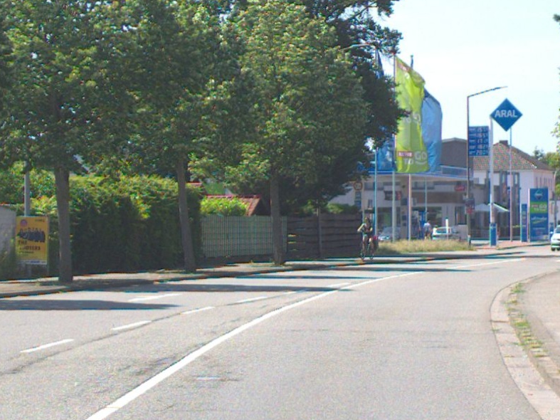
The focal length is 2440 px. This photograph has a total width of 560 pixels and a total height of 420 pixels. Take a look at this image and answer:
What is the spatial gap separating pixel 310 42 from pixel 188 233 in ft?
26.6

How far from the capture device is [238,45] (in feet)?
225

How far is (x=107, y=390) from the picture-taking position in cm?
2171

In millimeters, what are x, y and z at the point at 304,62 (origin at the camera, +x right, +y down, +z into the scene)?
(787, -4719, 78584)

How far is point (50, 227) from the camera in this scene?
63.6 metres

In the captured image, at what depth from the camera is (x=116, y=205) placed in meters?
68.3

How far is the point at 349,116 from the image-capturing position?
79.9m

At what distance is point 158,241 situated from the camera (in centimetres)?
7236

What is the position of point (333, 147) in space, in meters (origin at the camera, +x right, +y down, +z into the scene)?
(1.73, -2.02, 78.67)

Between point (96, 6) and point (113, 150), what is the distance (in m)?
3.99

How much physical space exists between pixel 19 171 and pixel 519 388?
45951mm

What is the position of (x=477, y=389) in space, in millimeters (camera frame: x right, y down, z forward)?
(1793, 1624, 22139)

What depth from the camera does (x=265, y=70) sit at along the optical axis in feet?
224

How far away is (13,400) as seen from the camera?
20594 millimetres

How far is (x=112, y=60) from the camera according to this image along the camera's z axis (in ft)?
178
